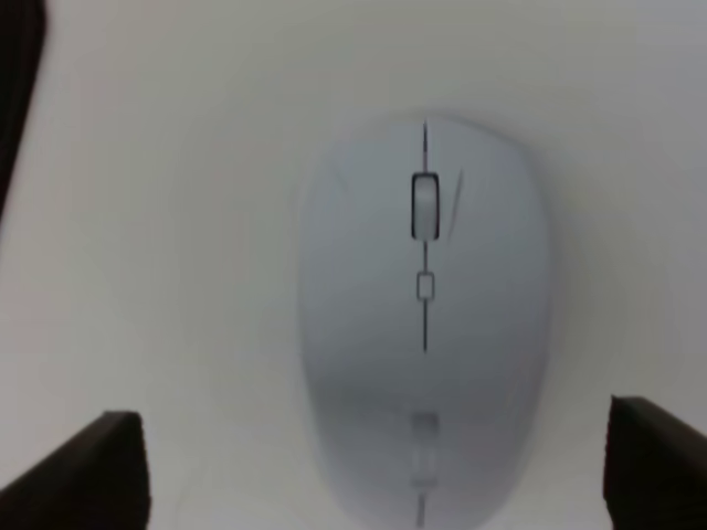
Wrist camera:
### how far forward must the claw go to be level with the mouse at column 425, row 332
Approximately 5.0 cm.

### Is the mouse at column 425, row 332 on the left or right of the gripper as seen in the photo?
Right, as far as I can tell.

